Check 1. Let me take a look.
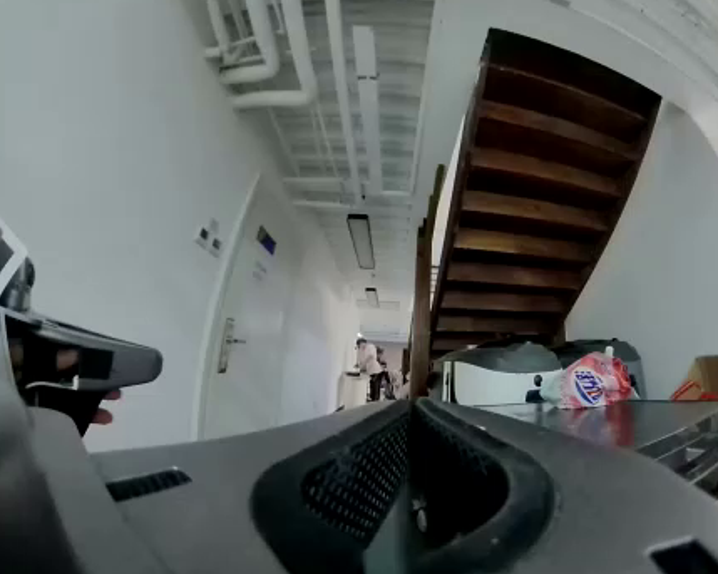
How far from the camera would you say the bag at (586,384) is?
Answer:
0.55 meters
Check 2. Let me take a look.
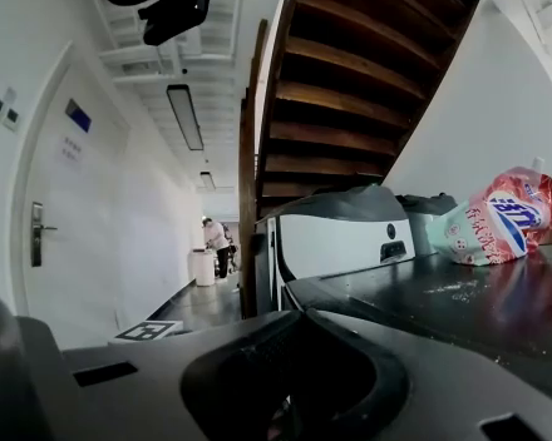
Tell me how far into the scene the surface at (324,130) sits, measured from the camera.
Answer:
1.39 meters
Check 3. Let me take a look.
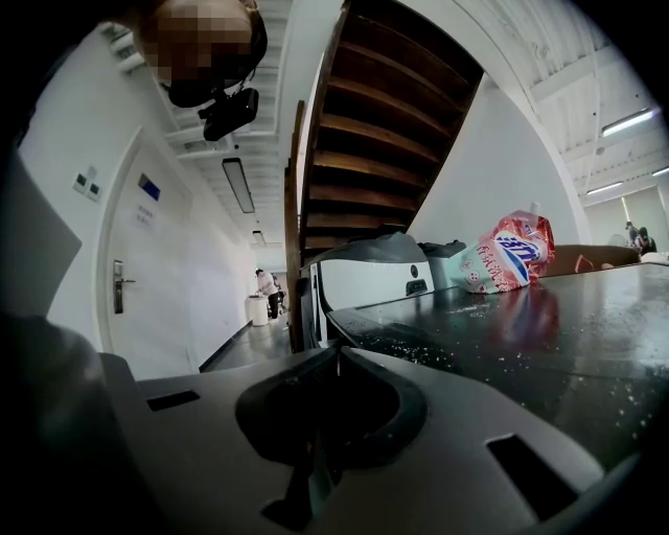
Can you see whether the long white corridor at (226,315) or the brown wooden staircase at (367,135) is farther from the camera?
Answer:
The long white corridor
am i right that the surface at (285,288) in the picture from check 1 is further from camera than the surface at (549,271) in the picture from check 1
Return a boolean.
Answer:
True
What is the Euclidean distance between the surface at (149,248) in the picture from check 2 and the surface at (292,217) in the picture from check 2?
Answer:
2.62 meters
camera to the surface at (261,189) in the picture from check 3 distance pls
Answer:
2.59 meters
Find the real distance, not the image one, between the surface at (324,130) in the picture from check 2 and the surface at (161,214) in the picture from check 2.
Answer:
2.80 meters
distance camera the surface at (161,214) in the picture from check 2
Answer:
2.94 meters
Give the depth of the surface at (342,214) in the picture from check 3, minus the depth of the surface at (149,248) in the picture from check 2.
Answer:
-0.84 meters
